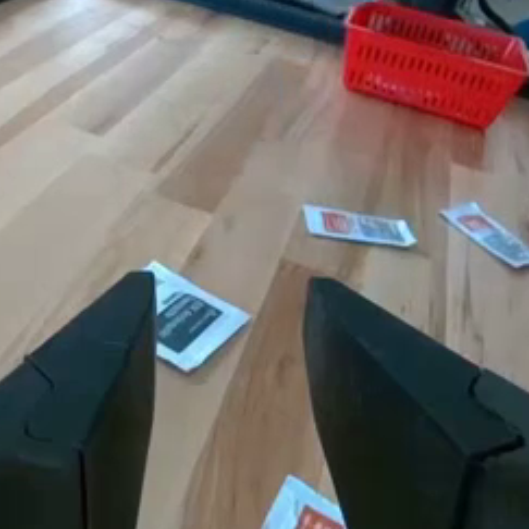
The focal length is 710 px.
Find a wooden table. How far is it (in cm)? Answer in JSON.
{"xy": [25, 144], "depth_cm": 43.7}
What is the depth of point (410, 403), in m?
0.071
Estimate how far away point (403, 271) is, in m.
0.389
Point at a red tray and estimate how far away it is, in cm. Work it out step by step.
Location: (436, 62)
Edges: (345, 36), (518, 89)
Size in the image = sqrt((518 - 345)^2 + (89 - 36)^2) = 181 px
Actual size: about 14.6 cm
Depth = focal length * actual size / size in the image = 710 * 14.6 / 181 = 57.3 cm
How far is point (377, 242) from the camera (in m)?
0.409
